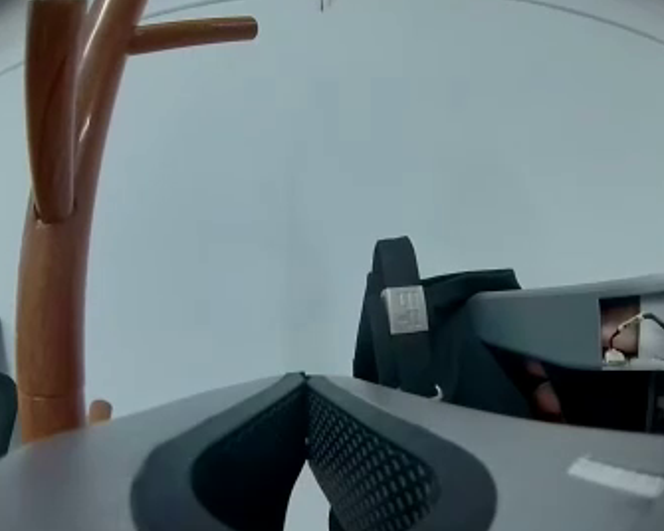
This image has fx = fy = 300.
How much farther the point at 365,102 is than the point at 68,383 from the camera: fifty-seven centimetres.
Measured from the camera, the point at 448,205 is sixty-five centimetres away.
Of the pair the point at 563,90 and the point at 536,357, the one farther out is the point at 563,90.
